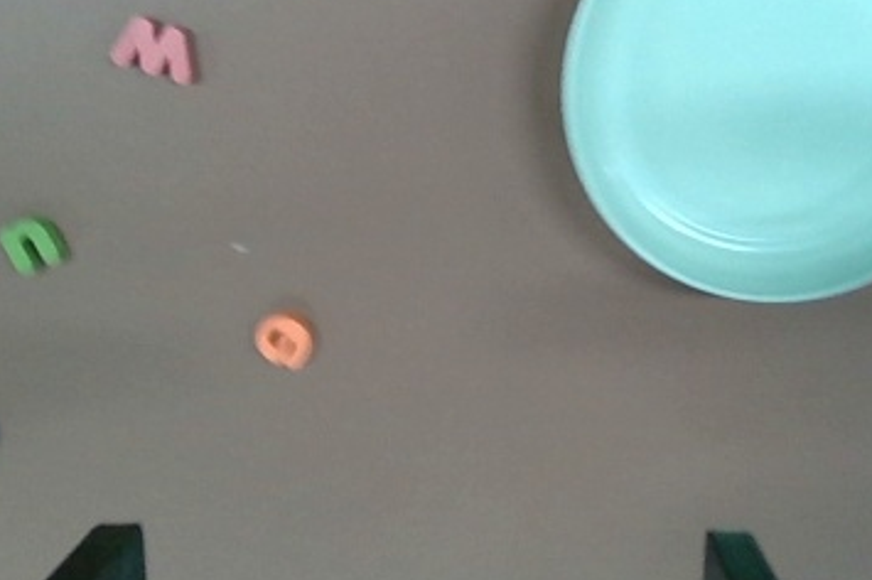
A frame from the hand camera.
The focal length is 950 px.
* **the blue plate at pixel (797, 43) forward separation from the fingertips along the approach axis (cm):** 27.6
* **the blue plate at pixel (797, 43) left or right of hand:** right
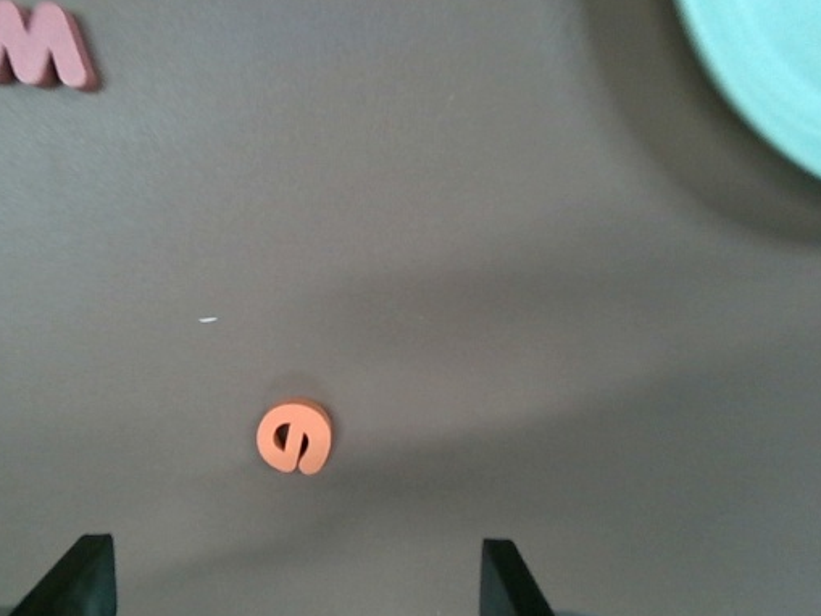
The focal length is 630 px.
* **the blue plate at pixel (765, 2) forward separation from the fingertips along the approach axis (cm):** 4.0
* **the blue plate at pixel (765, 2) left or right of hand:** right
